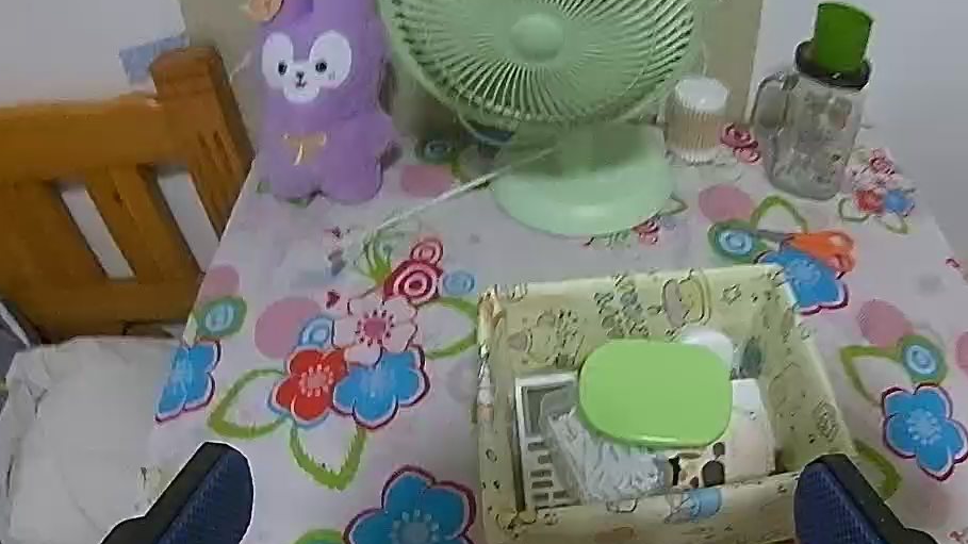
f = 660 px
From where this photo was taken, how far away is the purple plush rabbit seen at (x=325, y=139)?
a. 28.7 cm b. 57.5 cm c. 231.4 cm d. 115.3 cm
b

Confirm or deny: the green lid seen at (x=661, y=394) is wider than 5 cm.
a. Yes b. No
a

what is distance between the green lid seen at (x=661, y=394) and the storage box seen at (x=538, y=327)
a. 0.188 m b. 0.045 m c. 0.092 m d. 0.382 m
c

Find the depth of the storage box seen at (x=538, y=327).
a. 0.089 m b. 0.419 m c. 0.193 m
b

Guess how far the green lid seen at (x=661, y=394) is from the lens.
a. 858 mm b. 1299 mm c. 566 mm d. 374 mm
d

